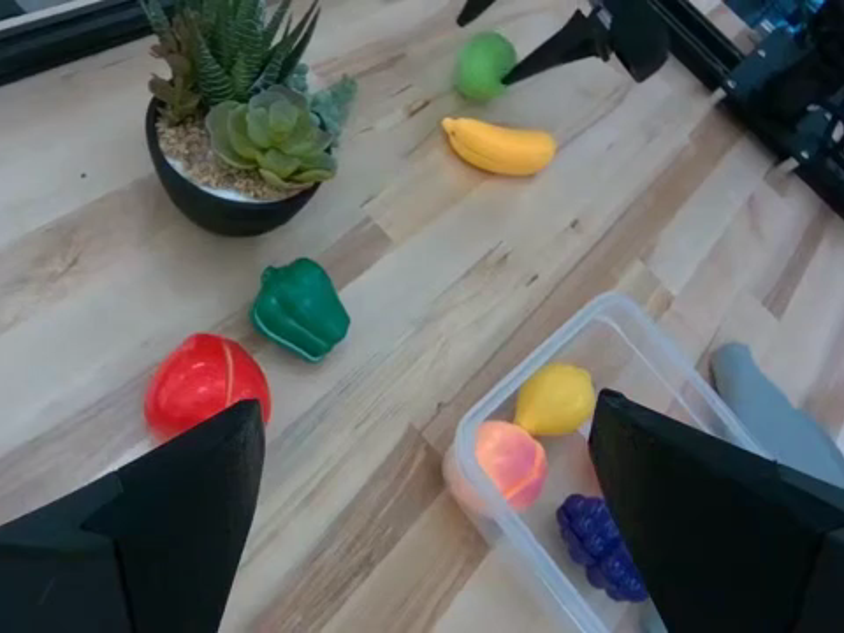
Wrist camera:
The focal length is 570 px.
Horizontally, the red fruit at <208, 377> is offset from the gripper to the left.
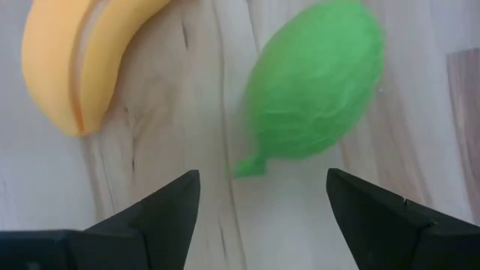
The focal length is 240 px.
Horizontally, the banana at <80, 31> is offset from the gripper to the left.
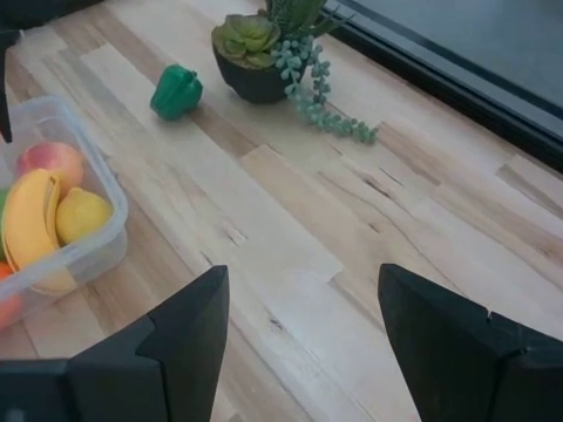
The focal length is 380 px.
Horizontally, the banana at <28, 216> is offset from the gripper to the left.
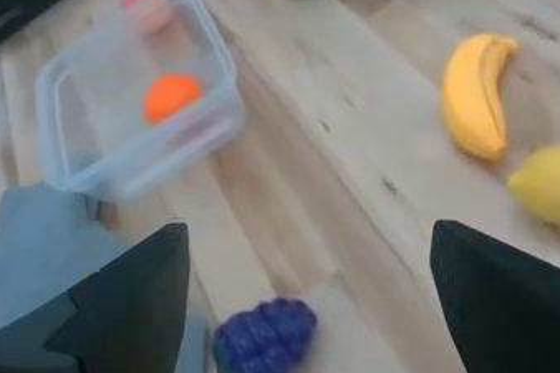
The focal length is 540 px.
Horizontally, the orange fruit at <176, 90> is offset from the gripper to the left.
